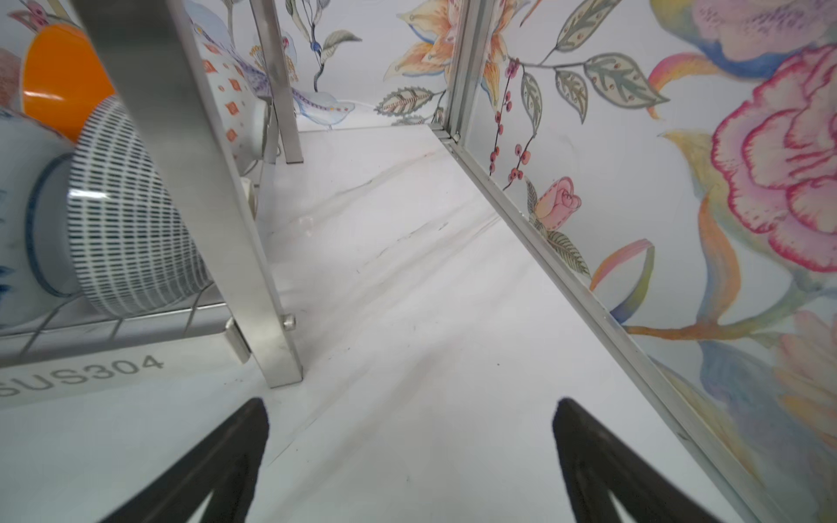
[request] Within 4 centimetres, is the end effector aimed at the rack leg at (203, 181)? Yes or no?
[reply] no
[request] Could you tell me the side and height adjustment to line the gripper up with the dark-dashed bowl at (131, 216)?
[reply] 12.8 centimetres to the left and 4.1 centimetres up should do it.
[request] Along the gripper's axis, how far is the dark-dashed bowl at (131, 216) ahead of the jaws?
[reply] Roughly 6.3 centimetres.
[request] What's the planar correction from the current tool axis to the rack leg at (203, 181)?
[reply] To center the rack leg at (203, 181) on the tool axis, the gripper moves 6.6 centimetres to the left and 6.5 centimetres up.
